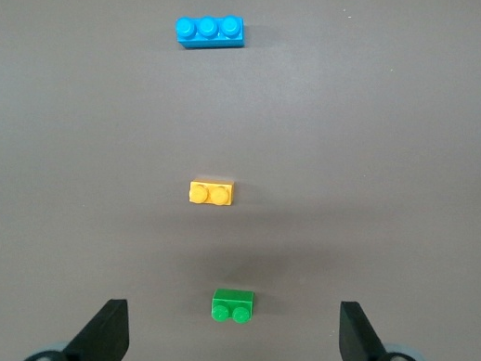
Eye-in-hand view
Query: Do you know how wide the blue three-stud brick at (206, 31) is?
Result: 1.7 in
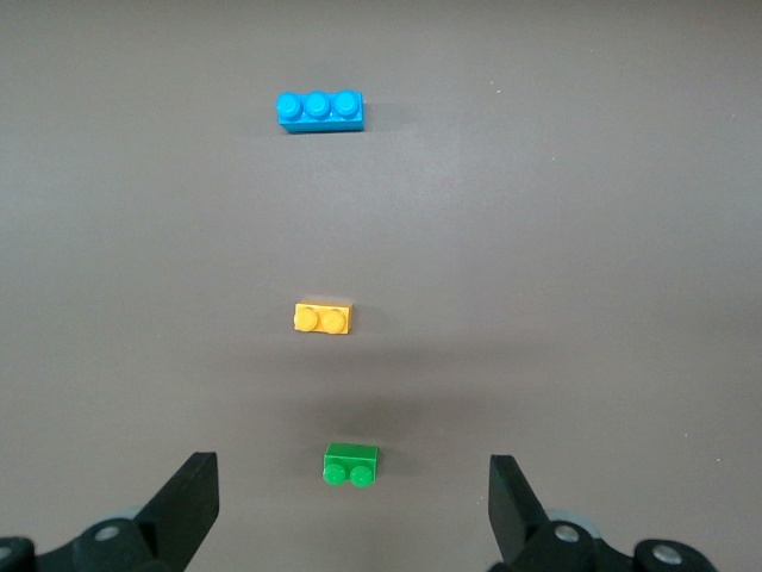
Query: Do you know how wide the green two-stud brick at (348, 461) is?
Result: 1.7 in
